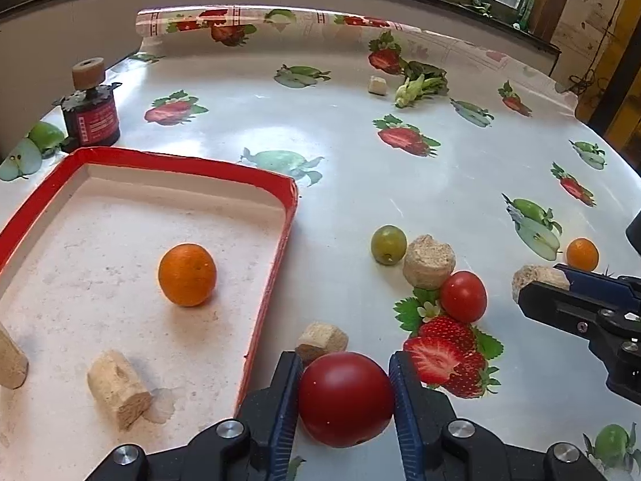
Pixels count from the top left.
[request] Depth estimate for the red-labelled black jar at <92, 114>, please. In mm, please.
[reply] 247 millimetres
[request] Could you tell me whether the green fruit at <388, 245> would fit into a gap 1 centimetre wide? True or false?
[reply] false
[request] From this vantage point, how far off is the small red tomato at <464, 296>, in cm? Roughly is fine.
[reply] 22 centimetres
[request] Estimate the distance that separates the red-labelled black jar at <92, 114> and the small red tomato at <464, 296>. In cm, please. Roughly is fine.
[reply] 35 centimetres
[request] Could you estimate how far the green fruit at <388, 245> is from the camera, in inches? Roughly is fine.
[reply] 9 inches
